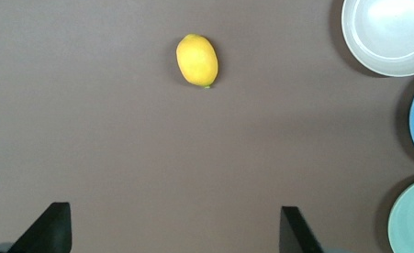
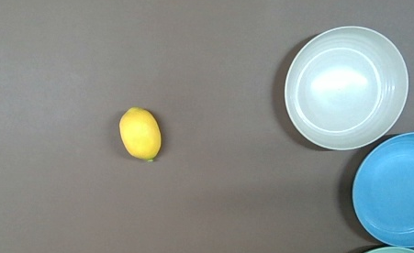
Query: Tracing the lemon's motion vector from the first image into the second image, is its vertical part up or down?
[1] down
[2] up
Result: 1
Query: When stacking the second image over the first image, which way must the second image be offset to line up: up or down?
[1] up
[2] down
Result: 1
